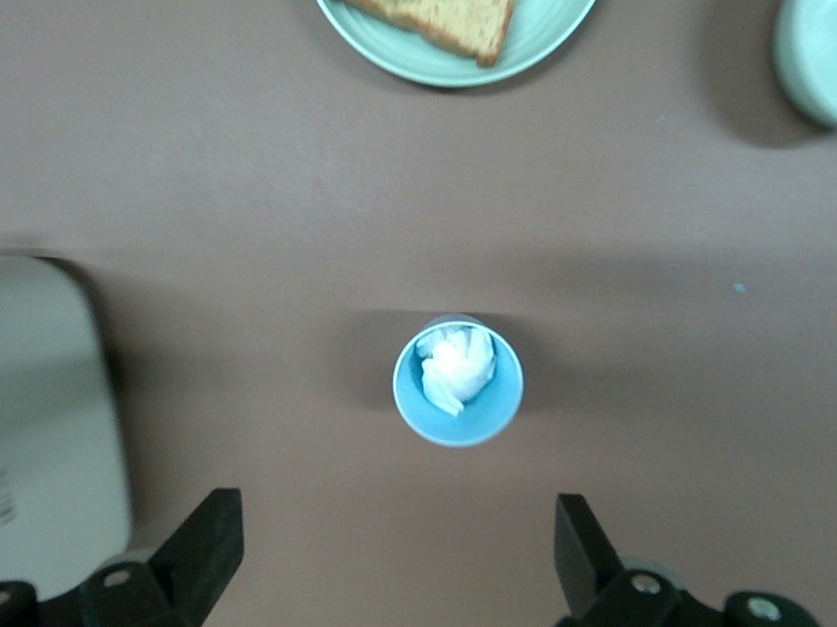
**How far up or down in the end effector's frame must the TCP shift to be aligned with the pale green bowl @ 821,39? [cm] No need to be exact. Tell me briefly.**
Move the gripper 23 cm up.

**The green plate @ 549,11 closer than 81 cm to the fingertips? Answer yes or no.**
Yes

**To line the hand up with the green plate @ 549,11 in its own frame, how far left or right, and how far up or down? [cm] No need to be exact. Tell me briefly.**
The gripper should go 8 cm right and 25 cm up.

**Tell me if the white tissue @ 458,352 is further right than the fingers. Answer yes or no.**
Yes

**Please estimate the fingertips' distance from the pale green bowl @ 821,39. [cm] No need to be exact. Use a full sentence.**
The pale green bowl @ 821,39 lies roughly 40 cm from the fingertips.

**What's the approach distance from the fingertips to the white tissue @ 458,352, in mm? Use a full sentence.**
Along the gripper's pointing direction, the white tissue @ 458,352 lies ahead of the fingertips by 190 mm.

